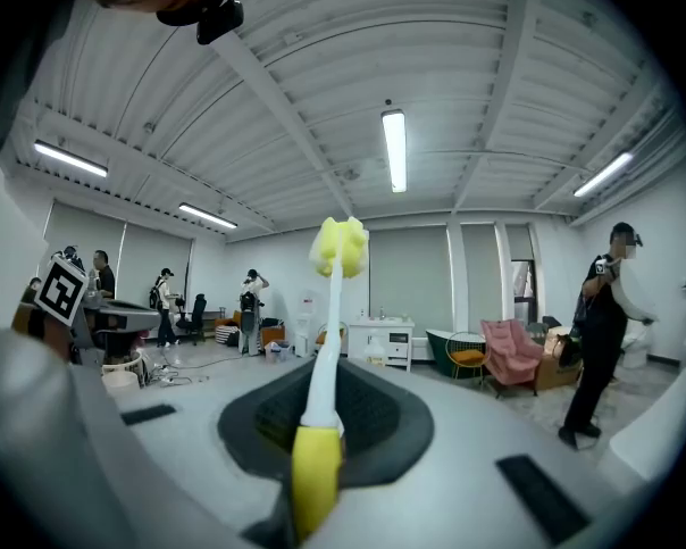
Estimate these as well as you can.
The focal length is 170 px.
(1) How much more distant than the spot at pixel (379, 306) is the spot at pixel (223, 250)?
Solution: 3.7 feet
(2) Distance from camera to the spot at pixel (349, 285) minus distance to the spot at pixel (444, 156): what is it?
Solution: 5.2 feet
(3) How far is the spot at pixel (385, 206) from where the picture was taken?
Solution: 10.0 feet
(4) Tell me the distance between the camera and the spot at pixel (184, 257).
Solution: 11.0 feet
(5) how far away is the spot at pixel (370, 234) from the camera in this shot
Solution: 11.2 feet
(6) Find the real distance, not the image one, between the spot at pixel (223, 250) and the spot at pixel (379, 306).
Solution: 14.8 feet
